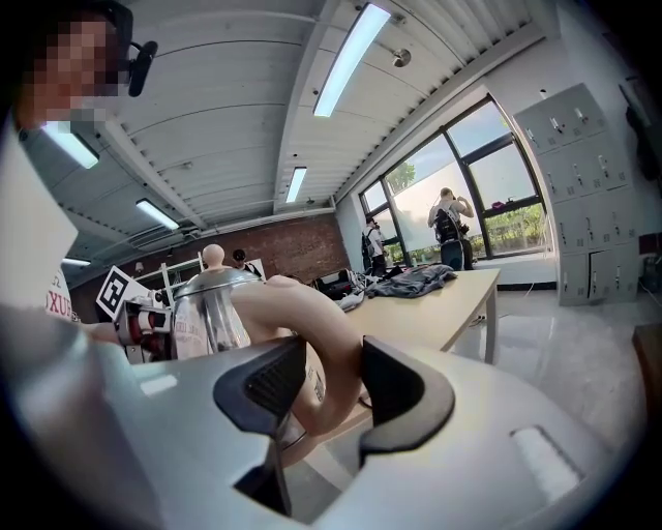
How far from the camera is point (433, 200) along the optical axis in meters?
2.387

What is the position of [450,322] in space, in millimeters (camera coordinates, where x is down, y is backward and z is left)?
(169, -358, -322)

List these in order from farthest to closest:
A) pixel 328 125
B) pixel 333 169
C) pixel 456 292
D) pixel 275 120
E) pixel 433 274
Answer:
pixel 333 169, pixel 328 125, pixel 275 120, pixel 433 274, pixel 456 292

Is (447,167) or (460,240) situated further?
(447,167)

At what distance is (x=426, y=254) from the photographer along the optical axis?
2.819 m

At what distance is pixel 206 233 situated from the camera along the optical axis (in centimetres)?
319.1

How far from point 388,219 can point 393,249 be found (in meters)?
0.727

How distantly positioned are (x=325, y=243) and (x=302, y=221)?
3.093 ft

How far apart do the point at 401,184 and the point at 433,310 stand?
10.416 ft

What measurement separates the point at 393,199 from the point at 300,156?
210.8 centimetres

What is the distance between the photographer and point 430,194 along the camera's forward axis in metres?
2.403

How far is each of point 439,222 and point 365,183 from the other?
238.5cm

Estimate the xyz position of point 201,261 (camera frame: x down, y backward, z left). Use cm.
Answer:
(-0.1, -280.3, 289.7)

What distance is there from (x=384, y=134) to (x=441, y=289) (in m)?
2.926

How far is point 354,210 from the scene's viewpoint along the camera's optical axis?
4.008 m

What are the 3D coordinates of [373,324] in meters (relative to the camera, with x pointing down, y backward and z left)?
(0.223, -0.520, -0.140)

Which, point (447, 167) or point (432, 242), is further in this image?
point (432, 242)

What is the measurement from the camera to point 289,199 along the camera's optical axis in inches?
124.71

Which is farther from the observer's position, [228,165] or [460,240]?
[228,165]

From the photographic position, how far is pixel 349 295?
765mm

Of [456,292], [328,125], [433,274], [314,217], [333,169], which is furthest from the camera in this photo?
[314,217]

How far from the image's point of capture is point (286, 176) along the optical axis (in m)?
2.846

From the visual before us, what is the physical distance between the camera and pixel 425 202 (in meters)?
2.549
